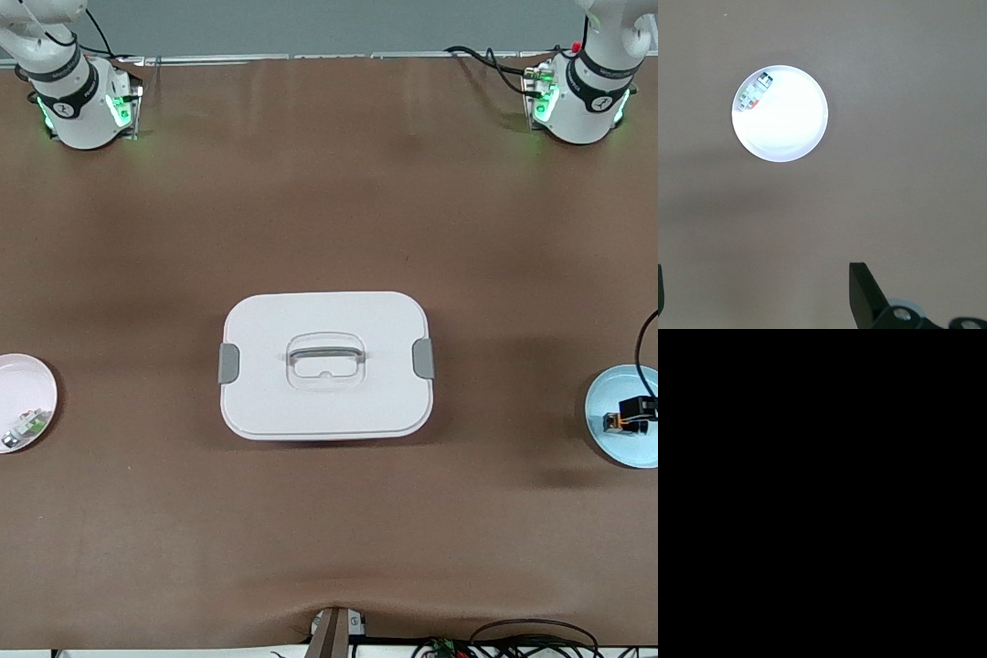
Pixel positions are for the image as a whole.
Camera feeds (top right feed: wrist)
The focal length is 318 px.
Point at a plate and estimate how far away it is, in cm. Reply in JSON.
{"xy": [791, 124], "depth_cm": 62.3}
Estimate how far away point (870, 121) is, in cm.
62.2
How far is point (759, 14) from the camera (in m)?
0.598
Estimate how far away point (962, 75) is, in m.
0.604
